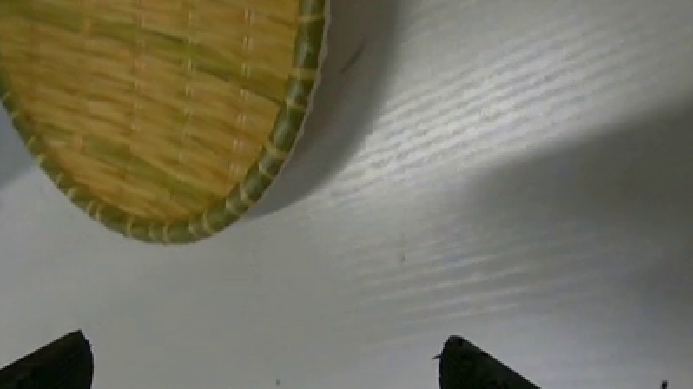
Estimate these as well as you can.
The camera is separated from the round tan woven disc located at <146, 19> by 9.1in.
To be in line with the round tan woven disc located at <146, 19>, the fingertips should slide 1.7in to the left.
